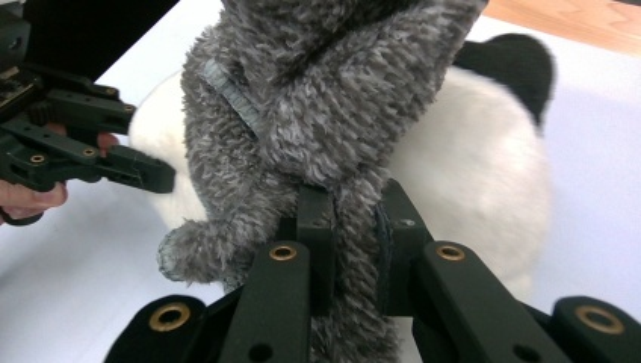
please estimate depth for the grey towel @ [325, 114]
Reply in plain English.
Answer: The camera depth at the grey towel @ [325, 114] is 8.2 cm.
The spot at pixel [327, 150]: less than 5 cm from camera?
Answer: No.
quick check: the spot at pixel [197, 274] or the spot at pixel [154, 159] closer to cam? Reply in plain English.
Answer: Comparing how far the spot at pixel [197, 274] and the spot at pixel [154, 159] are from the camera, the nearer is the spot at pixel [197, 274].
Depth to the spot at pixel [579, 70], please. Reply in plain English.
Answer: The camera is separated from the spot at pixel [579, 70] by 24.7 cm.
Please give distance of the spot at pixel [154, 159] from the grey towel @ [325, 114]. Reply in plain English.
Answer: In the real scene, the spot at pixel [154, 159] and the grey towel @ [325, 114] are separated by 15.0 cm, point to point.
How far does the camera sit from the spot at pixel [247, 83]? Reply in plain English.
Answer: Seen from the camera, the spot at pixel [247, 83] lies at a depth of 9.5 cm.
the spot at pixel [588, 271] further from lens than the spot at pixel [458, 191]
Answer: Yes.
